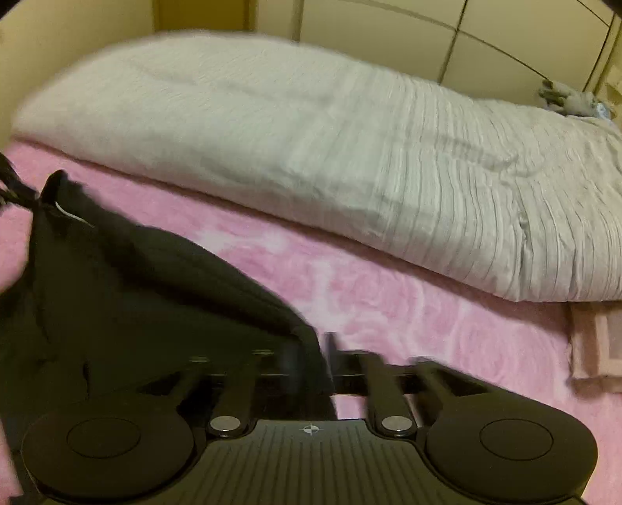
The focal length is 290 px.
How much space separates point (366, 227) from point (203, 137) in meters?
0.224

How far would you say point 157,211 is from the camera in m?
0.345

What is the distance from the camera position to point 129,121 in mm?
323

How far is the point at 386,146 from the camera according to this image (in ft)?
1.106

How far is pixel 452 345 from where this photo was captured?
0.297 metres

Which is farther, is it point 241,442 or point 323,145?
point 323,145

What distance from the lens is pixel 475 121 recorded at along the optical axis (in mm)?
409

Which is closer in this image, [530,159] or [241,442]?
[241,442]

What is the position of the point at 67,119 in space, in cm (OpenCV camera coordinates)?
(-39.7, -22.6, 32.1)

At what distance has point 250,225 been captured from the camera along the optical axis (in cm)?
35.2

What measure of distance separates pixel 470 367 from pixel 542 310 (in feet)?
0.626

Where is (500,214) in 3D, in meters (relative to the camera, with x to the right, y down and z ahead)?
(0.243, -0.050, 0.318)

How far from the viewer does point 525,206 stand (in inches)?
12.65

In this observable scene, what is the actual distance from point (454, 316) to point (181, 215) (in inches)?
14.27

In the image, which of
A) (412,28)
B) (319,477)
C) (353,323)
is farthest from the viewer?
(412,28)

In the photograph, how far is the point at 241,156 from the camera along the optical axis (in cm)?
32.6

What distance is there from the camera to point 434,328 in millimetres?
308

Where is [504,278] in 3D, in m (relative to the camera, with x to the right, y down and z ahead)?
(0.238, 0.029, 0.303)

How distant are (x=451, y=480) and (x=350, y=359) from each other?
59 mm

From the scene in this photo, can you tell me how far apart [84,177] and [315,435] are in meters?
0.515

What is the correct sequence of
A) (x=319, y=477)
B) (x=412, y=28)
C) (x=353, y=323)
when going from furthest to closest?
(x=412, y=28) → (x=353, y=323) → (x=319, y=477)

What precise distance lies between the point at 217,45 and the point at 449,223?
50.0 cm

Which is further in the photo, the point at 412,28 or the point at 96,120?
the point at 412,28
